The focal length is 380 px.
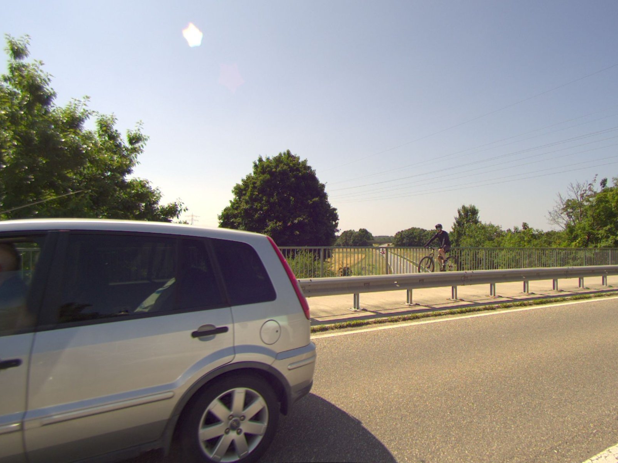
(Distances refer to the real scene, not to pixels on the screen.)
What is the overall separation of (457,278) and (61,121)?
11.9m

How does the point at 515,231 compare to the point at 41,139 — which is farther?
the point at 515,231

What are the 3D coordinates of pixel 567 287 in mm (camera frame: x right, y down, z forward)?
(7102, 1484, 10103)

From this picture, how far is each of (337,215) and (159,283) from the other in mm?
51936

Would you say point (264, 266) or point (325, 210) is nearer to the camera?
point (264, 266)

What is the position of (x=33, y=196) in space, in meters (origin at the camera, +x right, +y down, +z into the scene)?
(-7.34, -0.90, 10.49)

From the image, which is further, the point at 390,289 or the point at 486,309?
the point at 486,309

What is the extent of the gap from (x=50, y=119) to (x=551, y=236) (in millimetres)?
36009

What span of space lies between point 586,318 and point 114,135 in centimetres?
1552

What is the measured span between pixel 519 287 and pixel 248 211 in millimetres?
31341

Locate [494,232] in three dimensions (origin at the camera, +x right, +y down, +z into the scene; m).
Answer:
(26.47, 0.05, 52.87)

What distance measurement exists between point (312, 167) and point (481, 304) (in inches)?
1490

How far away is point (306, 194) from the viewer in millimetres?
40034

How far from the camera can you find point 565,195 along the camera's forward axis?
32134mm

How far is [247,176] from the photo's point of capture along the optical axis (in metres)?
40.3

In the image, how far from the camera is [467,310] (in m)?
7.19

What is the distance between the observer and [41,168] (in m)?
10.2

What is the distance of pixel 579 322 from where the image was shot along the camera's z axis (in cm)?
632

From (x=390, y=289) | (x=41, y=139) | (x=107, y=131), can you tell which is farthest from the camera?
(x=107, y=131)

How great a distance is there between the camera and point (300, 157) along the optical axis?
41.8 meters

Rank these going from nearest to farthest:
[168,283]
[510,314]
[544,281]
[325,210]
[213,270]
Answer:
1. [213,270]
2. [168,283]
3. [510,314]
4. [544,281]
5. [325,210]

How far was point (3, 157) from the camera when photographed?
10.7m

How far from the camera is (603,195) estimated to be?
2579cm
